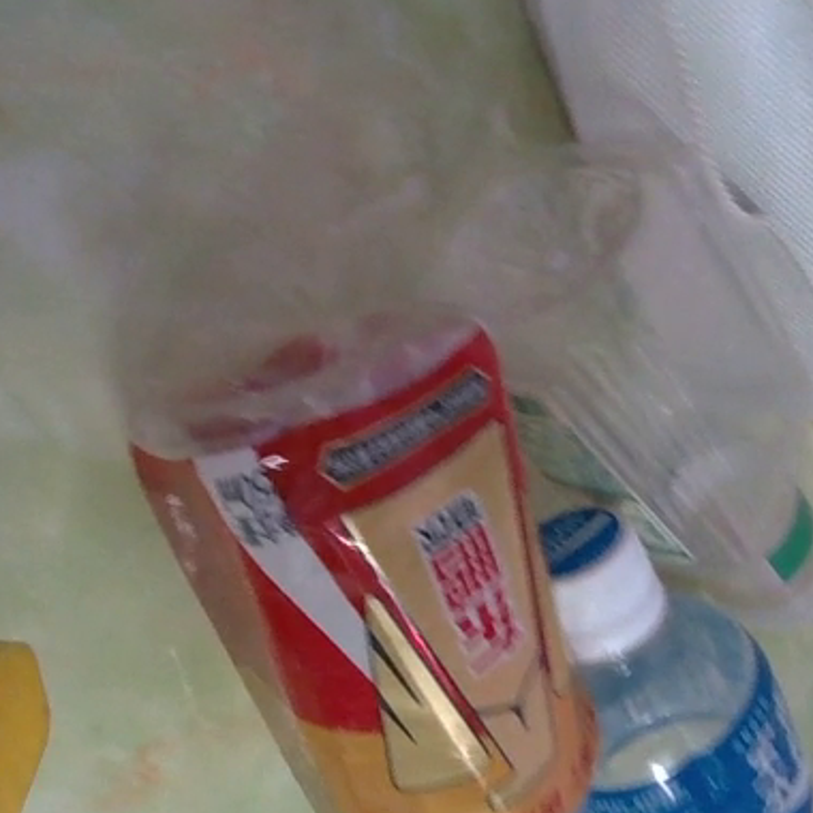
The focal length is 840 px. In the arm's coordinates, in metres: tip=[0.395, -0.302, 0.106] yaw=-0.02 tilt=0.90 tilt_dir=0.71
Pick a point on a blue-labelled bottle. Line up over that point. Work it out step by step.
Blue-labelled bottle: pixel (702, 792)
Where the gripper would land: (289, 584)
Gap right in the picture ≈ 0.094 m
Gap up in the picture ≈ -0.054 m
Picture right, in the arm's axes = (cos(yaw), sin(yaw)) = (cos(-0.02), sin(-0.02)) = (1.000, -0.020)
Picture up, in the arm's axes = (-sin(yaw), cos(yaw)) = (0.020, 1.000)
Move = gap right × picture right + gap up × picture up = 0.094 × (1.000, -0.020) + (-0.054) × (0.020, 1.000) = (0.093, -0.056) m
Target = tip + move = (0.395, -0.302) + (0.093, -0.056) = (0.488, -0.358) m
Length of the move = √(0.093² + (-0.056)²) = 0.109 m
Lined up already (within 0.02 m)? 0.109 ≥ 0.02, so no
